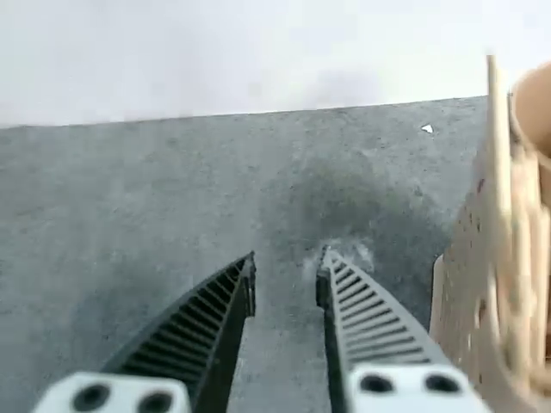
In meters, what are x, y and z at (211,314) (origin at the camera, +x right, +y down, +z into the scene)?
(-0.017, 0.030, 0.106)

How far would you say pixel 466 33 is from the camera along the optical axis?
1.222 feet

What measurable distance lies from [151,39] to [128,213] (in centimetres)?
18.2

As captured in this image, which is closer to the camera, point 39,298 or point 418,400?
point 418,400

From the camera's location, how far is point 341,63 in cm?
40.6

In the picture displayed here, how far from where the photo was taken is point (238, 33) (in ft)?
1.28

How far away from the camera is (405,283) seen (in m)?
0.31

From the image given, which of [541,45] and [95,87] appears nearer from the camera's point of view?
[541,45]

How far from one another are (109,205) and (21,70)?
19.7 cm

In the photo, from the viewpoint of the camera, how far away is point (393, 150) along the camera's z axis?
39.3cm

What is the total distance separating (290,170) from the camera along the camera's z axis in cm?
39.8

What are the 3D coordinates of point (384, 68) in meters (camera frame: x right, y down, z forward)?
(0.115, -0.144, 0.407)

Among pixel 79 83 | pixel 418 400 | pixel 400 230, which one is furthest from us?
pixel 79 83

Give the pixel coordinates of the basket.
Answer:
(482, 292)

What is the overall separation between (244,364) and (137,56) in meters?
0.33

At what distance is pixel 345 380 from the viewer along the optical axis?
0.08 metres

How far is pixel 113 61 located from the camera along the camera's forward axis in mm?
427

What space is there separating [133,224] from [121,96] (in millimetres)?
172
